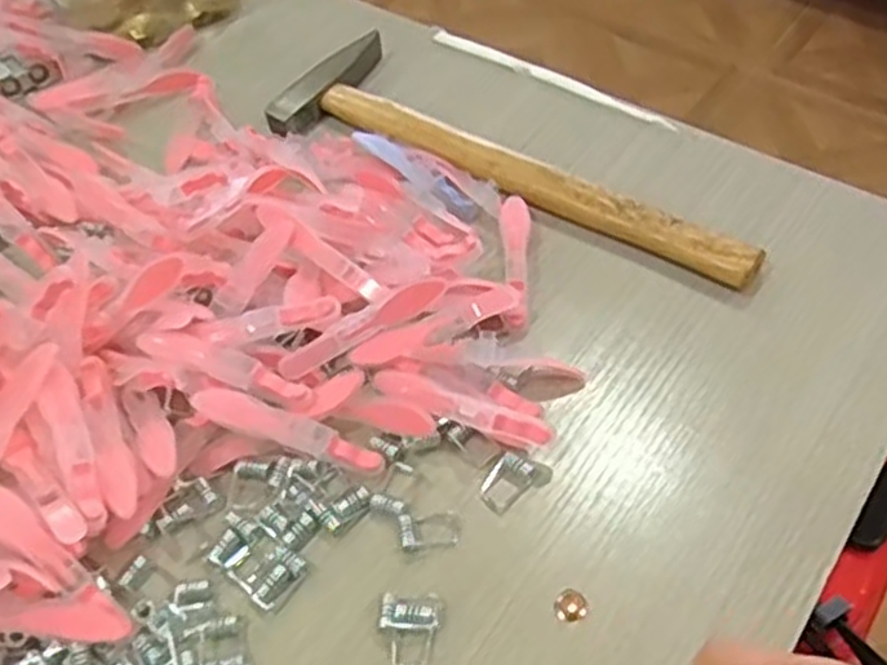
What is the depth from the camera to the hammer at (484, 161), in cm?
46.2
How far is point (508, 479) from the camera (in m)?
0.351
